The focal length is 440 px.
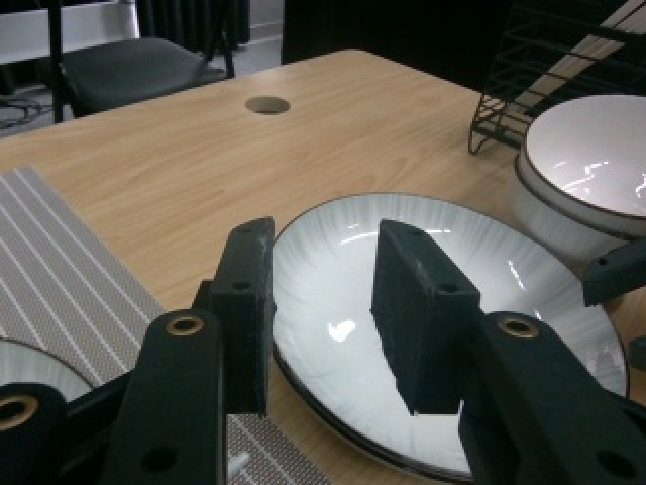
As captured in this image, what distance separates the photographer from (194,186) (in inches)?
13.72

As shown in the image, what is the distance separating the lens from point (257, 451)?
19.6 cm

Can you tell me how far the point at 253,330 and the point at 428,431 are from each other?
15.3 centimetres

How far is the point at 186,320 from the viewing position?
0.07m

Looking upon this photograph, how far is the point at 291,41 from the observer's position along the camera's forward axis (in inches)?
58.22

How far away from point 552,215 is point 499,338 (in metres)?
0.22

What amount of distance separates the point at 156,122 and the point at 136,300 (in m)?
0.24

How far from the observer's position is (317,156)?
408 millimetres

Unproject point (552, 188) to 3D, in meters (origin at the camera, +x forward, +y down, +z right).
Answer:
(0.259, -0.030, 0.129)

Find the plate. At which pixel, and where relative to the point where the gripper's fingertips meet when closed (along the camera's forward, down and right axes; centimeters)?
[501,281], offset (16.5, 1.6, 10.9)

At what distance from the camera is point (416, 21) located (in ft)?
4.73

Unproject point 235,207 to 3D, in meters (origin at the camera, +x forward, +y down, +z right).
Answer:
(0.335, -0.027, -0.068)

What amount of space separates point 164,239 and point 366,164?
0.20 metres

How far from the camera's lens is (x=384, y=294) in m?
0.10

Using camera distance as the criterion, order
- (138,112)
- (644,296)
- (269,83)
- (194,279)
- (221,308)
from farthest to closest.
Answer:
(269,83) > (138,112) > (644,296) > (194,279) > (221,308)

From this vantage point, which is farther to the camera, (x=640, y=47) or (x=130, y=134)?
(x=130, y=134)

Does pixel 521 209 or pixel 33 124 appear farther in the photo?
pixel 33 124

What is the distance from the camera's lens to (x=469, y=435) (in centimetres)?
7.6
